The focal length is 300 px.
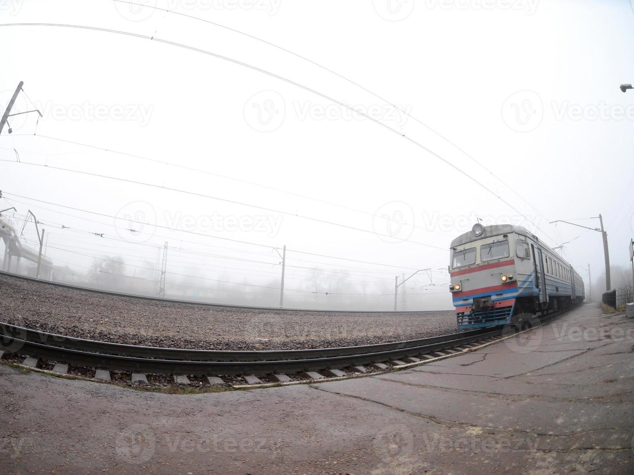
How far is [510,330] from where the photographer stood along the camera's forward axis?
10744 millimetres

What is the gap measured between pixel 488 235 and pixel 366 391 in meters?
9.00

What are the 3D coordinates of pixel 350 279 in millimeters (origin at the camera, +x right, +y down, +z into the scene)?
(7334, 9749, 68181)

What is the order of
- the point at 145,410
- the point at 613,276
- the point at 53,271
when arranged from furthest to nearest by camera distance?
the point at 613,276 → the point at 53,271 → the point at 145,410

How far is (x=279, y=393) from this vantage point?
4.13 meters

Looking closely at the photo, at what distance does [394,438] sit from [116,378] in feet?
13.1

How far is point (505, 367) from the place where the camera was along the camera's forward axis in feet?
17.9

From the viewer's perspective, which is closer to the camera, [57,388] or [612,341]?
[57,388]

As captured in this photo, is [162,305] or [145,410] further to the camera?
[162,305]

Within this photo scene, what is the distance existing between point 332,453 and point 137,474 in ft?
4.94

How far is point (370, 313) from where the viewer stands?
69.1 ft

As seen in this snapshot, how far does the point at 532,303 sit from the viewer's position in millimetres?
11283

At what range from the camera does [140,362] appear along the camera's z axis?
4674 mm

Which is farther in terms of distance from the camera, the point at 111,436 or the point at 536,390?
the point at 536,390

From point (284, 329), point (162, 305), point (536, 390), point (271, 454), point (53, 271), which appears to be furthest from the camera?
point (53, 271)

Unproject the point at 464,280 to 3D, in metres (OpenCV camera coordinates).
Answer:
(5.36, 1.60, 11.21)

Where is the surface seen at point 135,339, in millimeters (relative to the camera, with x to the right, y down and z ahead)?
(-4386, 2469, 6841)

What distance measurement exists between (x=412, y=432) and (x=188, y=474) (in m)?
2.01

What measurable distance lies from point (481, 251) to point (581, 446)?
9755 millimetres

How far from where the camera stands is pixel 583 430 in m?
2.55

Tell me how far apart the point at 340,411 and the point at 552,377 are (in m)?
3.12

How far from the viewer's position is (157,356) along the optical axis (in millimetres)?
5395

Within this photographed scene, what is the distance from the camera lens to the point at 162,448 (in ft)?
7.98
